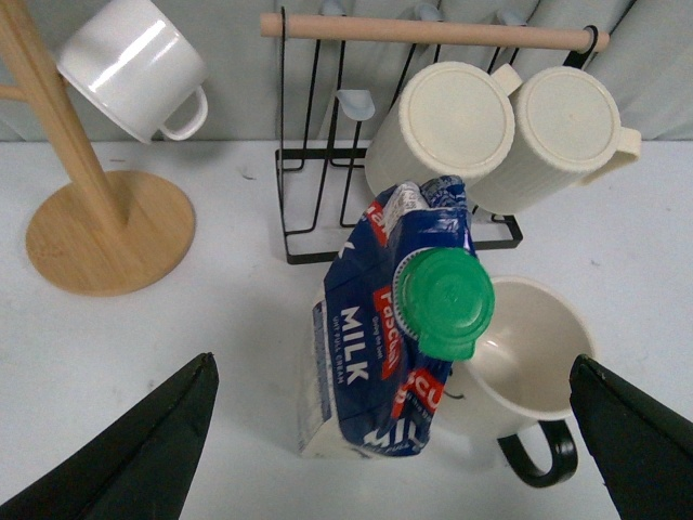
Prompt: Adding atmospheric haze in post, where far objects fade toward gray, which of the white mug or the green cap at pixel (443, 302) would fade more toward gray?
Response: the white mug

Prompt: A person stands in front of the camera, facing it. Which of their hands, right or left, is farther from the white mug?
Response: left

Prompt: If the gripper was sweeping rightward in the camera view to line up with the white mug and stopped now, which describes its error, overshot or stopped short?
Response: overshot

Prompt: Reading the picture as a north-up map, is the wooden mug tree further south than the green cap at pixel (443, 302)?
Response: no

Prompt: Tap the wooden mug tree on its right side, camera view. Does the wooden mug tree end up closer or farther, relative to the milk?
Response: farther

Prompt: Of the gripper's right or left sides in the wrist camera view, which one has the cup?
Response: right

